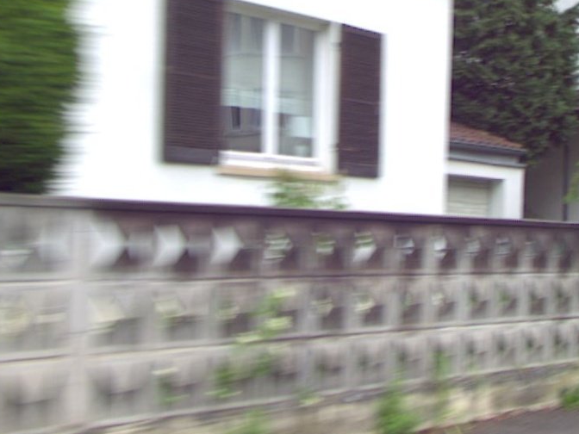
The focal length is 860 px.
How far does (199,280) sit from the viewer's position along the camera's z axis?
4.86 metres

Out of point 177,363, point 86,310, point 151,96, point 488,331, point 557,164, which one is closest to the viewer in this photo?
point 86,310

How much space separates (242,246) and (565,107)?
10.6 m

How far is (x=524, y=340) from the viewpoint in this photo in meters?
6.81

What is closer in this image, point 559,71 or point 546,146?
point 559,71

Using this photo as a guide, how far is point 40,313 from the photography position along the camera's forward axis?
4.22 metres

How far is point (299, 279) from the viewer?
17.5 ft

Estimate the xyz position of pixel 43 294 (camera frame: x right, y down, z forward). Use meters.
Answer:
(-1.23, 0.37, 4.27)

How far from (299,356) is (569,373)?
297 cm

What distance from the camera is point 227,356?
498 cm

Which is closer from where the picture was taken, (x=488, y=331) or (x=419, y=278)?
(x=419, y=278)

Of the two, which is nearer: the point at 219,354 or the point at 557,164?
the point at 219,354

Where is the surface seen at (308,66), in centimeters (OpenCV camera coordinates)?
(23, -166, 992)

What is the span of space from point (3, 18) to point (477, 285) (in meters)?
3.90

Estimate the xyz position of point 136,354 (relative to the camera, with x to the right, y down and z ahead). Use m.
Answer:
(-0.82, 0.72, 4.61)

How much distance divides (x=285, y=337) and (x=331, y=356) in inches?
16.1

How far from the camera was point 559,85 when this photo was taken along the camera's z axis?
571 inches

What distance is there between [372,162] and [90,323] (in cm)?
586

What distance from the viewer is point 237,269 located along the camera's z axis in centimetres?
502

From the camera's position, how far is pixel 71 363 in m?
4.37

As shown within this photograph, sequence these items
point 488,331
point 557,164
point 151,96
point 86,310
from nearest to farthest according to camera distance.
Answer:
point 86,310 → point 488,331 → point 151,96 → point 557,164

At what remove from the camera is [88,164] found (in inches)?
300

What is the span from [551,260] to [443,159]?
5187mm
